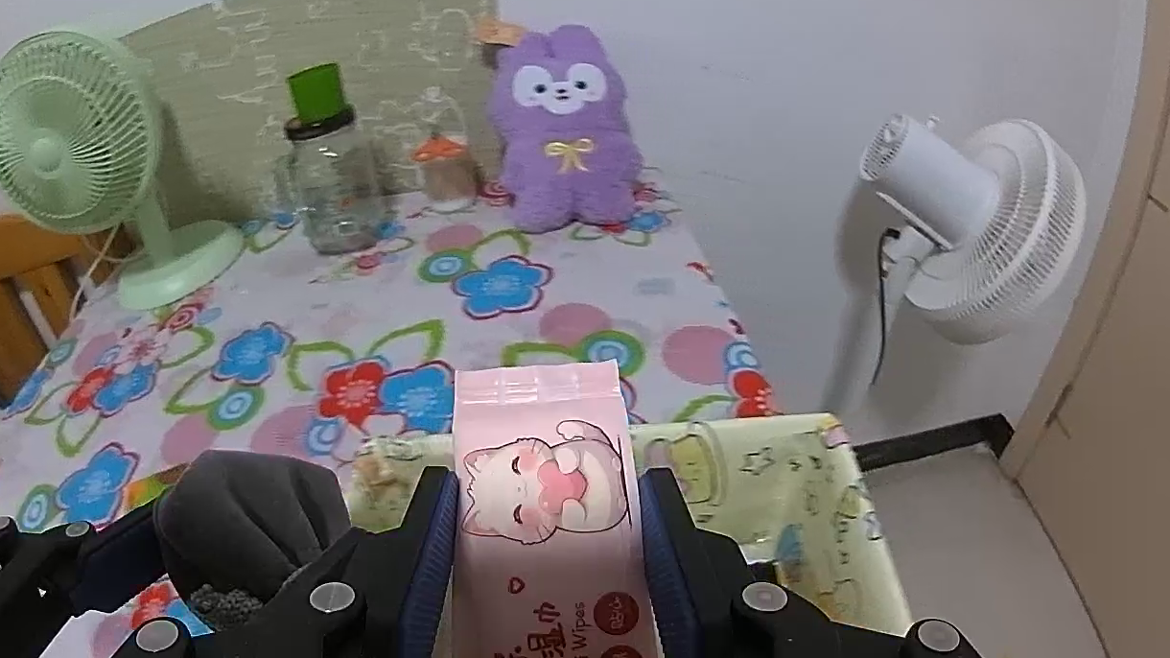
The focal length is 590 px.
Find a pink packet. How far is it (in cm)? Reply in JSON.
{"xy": [549, 616], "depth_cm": 10.5}
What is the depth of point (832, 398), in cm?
96.1
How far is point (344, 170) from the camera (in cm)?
53.0
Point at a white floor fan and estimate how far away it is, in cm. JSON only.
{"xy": [991, 235], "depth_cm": 50.5}
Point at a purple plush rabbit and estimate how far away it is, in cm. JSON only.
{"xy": [559, 101], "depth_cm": 53.5}
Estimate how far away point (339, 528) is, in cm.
14.4
